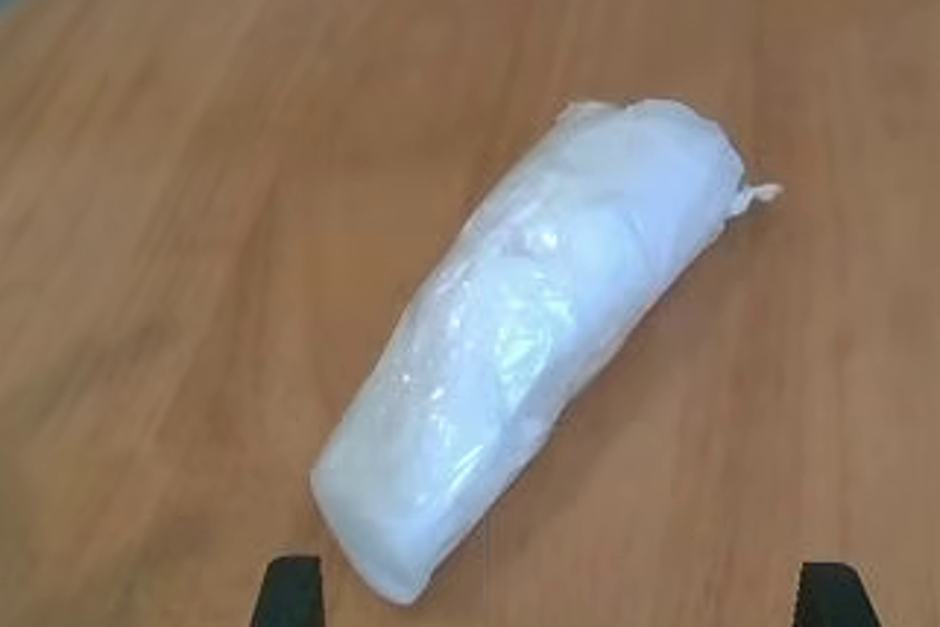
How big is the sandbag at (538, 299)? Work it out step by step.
True size ~ 13.4 cm
Opposite edges: (335, 529), (702, 115)
Size in the image = sqrt((702 - 335)**2 + (529 - 115)**2) = 553 px
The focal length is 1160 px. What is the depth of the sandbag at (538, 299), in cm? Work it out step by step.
Distance = focal length * true size / size in the image = 1160 * 13.4 / 553 = 28.1 cm
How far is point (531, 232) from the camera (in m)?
0.27
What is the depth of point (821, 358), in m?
0.27
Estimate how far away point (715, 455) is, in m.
0.26
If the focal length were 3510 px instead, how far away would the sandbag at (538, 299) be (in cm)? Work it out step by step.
Distance = focal length * true size / size in the image = 3510 * 13.4 / 553 = 85.1 cm
